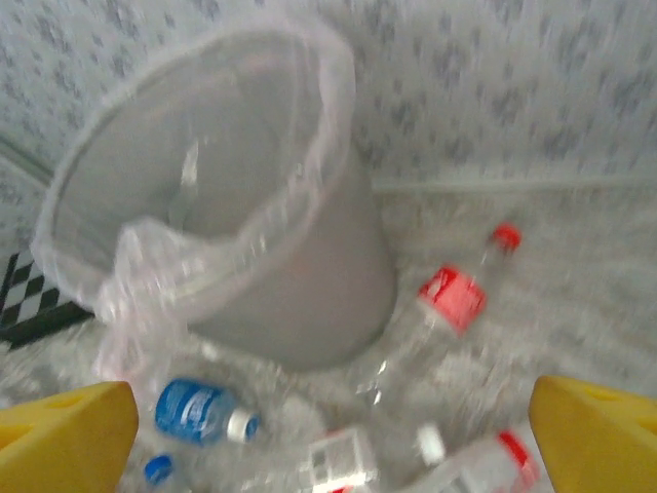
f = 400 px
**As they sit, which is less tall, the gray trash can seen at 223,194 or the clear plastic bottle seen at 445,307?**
The clear plastic bottle

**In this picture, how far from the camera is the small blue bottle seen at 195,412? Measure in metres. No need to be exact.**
0.43 m

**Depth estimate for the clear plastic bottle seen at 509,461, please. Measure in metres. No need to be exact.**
0.33 m

